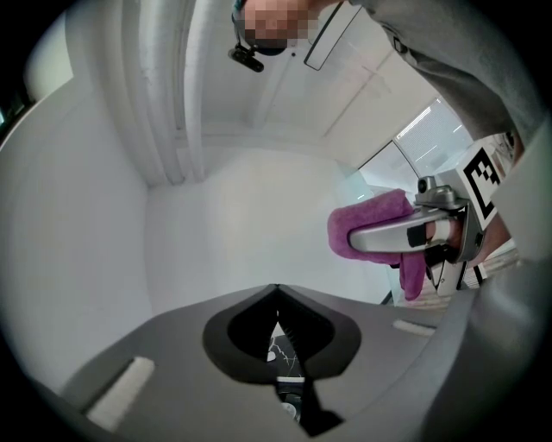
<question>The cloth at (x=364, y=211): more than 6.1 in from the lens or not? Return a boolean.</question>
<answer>False</answer>
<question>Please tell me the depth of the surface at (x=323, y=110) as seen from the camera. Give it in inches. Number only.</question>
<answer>55.7</answer>
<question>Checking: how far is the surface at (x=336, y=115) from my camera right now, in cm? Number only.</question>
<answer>146.7</answer>
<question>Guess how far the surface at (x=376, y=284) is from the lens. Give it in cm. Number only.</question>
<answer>119.3</answer>
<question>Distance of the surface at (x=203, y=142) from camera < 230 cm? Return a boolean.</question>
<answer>True</answer>
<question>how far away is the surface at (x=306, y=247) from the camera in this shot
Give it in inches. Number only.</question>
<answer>42.1</answer>
